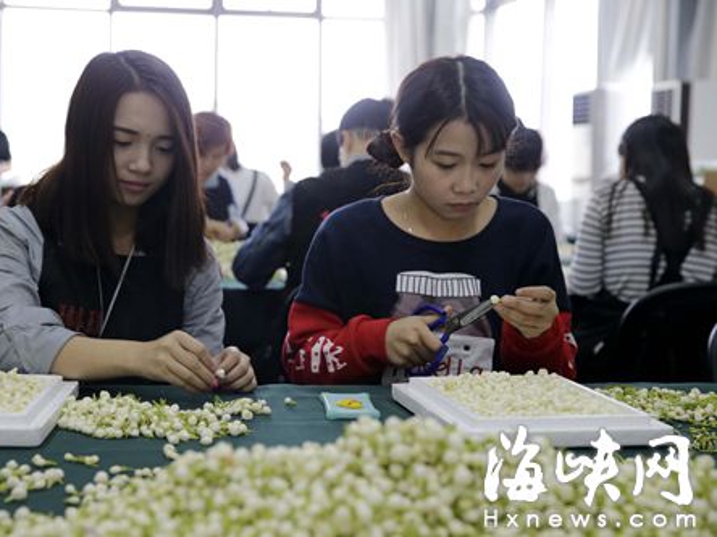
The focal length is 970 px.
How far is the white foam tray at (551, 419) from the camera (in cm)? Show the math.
Edge pixels: (393, 384), (673, 432)
True size ≈ 35.7 cm
Size in pixels = √((673 - 393)² + (432 - 384)²) = 284 px
Depth = focal length · true size / size in pixels = 970 · 35.7 / 284 = 121.9 cm
